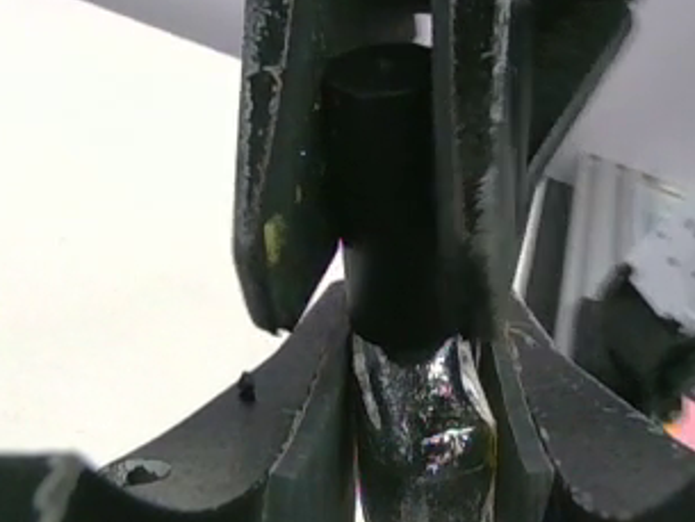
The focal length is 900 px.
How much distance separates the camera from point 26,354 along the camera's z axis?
611 millimetres

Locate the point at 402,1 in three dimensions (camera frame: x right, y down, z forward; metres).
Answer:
(0.008, -0.038, 0.128)

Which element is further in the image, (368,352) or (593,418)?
(368,352)

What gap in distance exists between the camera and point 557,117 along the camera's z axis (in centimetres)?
12.7

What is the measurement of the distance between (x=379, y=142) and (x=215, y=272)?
0.60 metres

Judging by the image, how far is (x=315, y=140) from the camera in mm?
102

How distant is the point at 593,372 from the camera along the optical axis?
64.3cm

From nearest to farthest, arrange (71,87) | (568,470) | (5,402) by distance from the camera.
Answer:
(568,470) < (5,402) < (71,87)

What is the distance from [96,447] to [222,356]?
106 millimetres

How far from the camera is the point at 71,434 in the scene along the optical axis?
1.903 ft

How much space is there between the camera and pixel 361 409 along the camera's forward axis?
0.12 metres

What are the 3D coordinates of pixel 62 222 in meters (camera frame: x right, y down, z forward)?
(-0.212, -0.030, 0.691)

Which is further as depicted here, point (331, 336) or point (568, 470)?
point (331, 336)

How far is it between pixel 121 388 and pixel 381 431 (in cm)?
51.8

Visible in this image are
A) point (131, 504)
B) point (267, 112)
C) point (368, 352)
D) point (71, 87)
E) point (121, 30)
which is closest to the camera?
point (131, 504)

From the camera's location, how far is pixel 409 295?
113mm

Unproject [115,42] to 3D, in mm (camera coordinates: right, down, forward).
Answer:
(-216, -205, 845)

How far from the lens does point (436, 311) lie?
0.373 feet

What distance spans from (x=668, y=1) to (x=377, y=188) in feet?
2.48

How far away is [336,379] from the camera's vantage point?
0.366ft

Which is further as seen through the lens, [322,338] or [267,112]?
[322,338]

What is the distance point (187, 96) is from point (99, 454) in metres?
0.36
